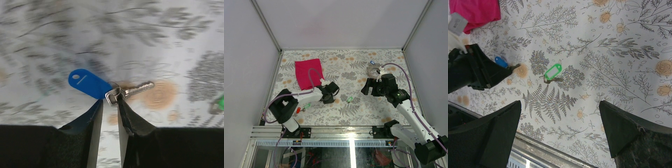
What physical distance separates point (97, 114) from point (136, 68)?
63 mm

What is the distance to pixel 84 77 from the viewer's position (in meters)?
0.133

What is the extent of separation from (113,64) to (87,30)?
0.125 feet

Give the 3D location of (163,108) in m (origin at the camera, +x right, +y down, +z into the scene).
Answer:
(0.061, 0.028, 0.164)

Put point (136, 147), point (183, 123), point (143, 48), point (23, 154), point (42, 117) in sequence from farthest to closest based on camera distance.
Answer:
point (183, 123) > point (42, 117) > point (143, 48) > point (136, 147) > point (23, 154)

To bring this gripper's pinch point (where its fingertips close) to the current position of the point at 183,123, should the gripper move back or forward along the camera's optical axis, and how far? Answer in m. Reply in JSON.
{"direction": "forward", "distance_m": 0.030}

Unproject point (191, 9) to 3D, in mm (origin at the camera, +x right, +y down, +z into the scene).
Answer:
(67, -65, 115)

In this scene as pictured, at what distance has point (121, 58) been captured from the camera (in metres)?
0.130

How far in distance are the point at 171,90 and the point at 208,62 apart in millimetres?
46

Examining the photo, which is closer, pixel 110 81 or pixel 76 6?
pixel 76 6

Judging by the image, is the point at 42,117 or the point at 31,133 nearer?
the point at 31,133

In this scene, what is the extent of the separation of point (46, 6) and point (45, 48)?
33mm

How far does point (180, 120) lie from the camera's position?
177 millimetres

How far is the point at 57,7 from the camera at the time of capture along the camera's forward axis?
105 mm

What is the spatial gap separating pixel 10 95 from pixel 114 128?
0.120 metres

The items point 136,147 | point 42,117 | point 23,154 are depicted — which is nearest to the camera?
point 23,154

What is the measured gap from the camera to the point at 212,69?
14.4 cm

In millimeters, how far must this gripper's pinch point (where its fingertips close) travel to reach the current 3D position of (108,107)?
9

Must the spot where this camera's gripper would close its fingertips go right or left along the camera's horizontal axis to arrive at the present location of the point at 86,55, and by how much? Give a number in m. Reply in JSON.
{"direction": "left", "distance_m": 0.020}

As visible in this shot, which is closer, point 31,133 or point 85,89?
point 31,133

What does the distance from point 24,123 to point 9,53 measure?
0.269 feet

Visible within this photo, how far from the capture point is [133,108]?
0.524ft

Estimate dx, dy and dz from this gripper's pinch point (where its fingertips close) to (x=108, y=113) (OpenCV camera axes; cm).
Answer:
(-0.1, 1.4, 1.0)

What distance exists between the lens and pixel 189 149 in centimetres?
3.0

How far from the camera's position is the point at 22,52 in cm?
11.8

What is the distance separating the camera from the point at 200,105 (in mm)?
168

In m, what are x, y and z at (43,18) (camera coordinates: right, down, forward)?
(-0.056, -0.054, 0.108)
